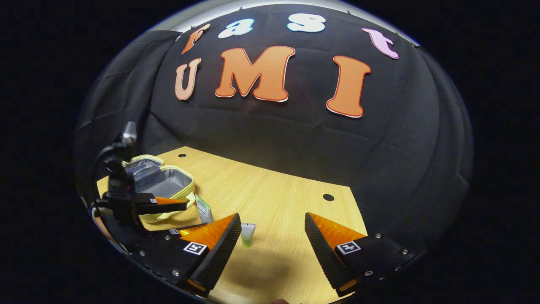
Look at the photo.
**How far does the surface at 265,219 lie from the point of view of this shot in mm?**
Roughly 395 mm.

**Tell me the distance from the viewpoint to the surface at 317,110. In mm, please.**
The depth is 500 mm.

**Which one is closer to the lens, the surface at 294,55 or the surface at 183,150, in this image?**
That's the surface at 294,55.

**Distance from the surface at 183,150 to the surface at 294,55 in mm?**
My estimate is 897 mm.

